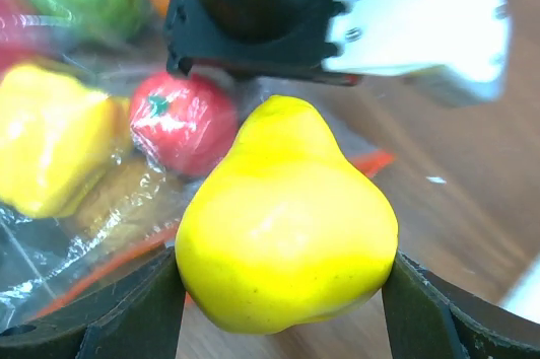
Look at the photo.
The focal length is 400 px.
### How wide does the yellow pear at pixel (285, 213) measure? Answer in centimeters.
6.5 centimeters

